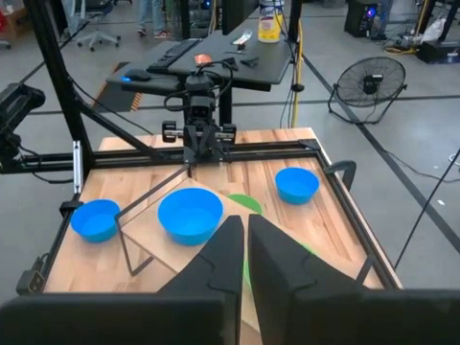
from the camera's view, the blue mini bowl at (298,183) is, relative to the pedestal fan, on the left.
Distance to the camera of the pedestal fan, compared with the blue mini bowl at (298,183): farther.
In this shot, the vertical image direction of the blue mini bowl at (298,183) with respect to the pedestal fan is down.
